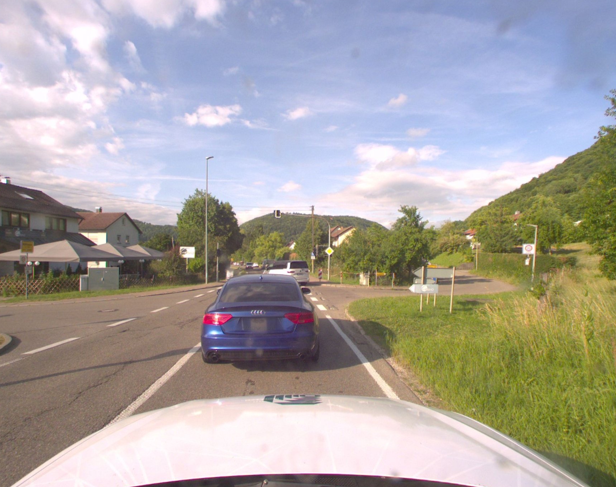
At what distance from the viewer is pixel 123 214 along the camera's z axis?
50.8 meters

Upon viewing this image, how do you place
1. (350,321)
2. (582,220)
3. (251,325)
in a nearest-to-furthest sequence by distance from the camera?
(251,325), (350,321), (582,220)

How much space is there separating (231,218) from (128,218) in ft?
73.8

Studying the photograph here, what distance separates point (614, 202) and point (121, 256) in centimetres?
3053

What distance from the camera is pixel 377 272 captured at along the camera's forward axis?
2751 centimetres

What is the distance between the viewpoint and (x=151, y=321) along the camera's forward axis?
971cm

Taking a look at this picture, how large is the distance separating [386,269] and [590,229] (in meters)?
16.0

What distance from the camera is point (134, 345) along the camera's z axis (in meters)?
6.50

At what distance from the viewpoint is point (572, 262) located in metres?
27.8

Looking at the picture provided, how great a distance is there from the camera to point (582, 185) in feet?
44.0

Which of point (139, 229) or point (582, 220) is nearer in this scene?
point (582, 220)

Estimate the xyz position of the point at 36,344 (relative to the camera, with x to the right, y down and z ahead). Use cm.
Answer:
(-596, 218, 711)

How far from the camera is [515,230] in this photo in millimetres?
55480

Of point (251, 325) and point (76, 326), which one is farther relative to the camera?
point (76, 326)

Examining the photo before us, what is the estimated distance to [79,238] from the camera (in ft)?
125

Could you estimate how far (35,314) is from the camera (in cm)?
1254

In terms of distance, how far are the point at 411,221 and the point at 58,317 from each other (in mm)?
24544

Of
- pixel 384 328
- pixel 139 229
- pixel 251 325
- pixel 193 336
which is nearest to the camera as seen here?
pixel 251 325

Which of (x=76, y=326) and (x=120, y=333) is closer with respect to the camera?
(x=120, y=333)

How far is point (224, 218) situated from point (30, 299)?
2085 inches

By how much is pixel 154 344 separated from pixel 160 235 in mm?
46083

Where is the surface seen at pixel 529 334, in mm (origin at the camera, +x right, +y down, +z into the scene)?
(3573, 1489, 5802)

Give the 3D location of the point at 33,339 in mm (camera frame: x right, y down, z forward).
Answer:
(-6483, 2223, 7641)
